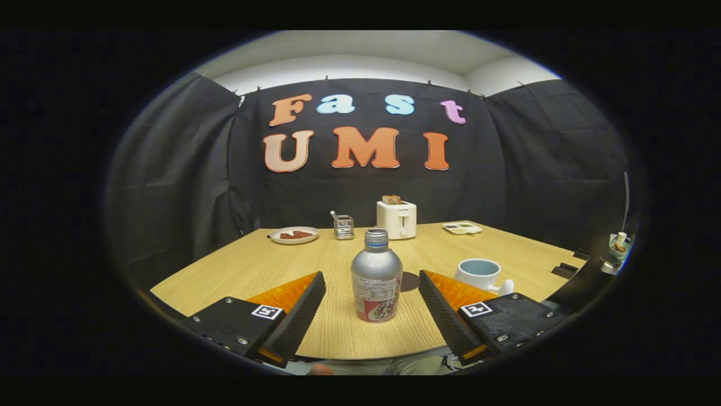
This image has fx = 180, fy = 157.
the white toaster at <397, 219> distance to camera ... 65.2 centimeters
the small tray at <461, 227> observed depth ... 76.0 centimeters
depth reading for the dark round coaster at <409, 280> ... 35.5 centimeters
the silver bottle at <377, 277> distance from lens ... 20.1 centimeters
range to the small metal rack at <343, 226> ... 69.7 centimeters
depth reading for the wooden table at <259, 264> ... 45.2 centimeters
pixel <405, 246> or pixel <361, 140> in front ... Pixel <405, 246>
measured distance the white toaster at <397, 219> to the small metal rack at <343, 226> ... 20.6 centimeters
